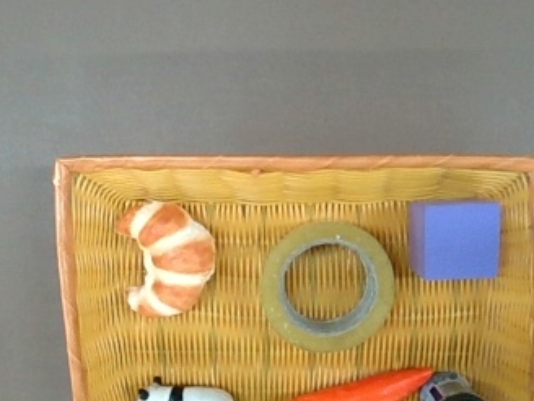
Would a photo of the basket at (482, 330) taken from the same distance as one of the tape show it smaller?
[A] yes
[B] no
B
Would the basket at (482, 330) overhang the gripper less than the tape does?
[A] no
[B] yes
A
